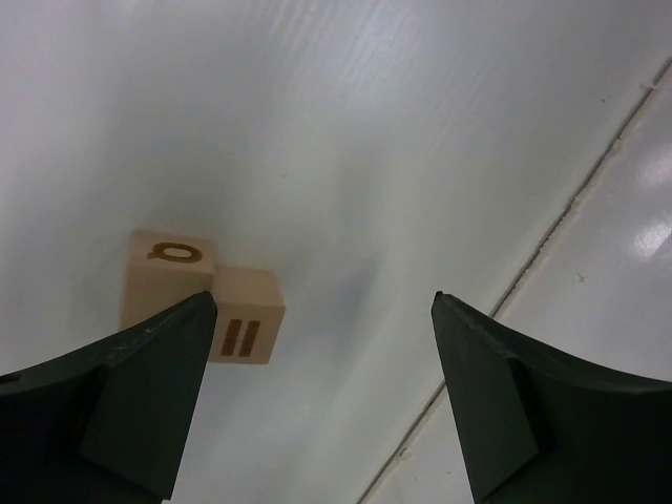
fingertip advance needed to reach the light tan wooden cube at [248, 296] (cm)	1.1
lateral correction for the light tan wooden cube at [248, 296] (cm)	3.0 to the left
